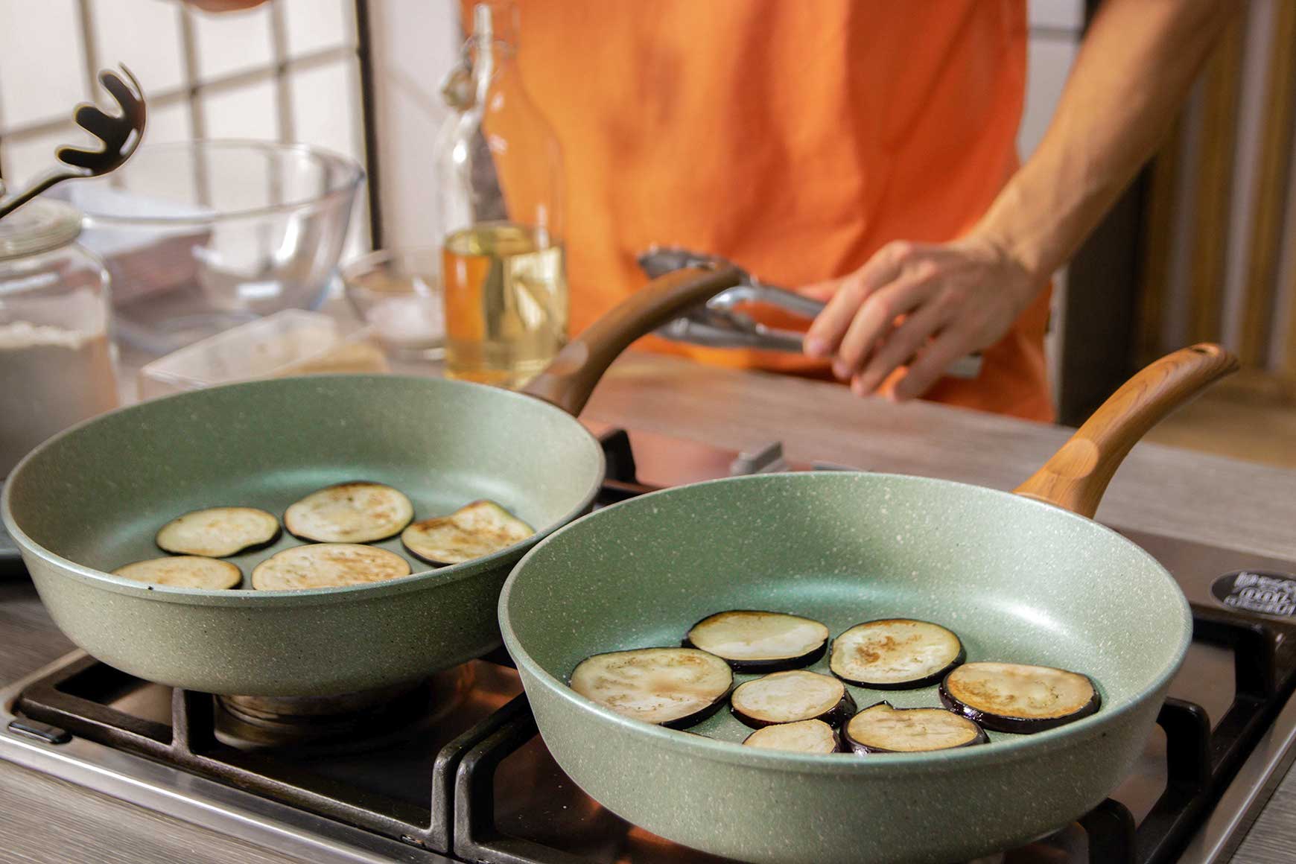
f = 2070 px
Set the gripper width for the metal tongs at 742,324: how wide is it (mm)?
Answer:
49 mm
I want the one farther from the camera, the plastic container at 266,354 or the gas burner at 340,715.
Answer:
The plastic container
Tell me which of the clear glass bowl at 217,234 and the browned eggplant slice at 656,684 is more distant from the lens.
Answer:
The clear glass bowl
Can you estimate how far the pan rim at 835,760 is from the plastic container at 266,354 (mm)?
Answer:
668 mm
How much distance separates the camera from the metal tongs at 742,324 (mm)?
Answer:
1403 mm
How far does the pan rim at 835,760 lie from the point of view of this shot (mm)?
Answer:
797 mm
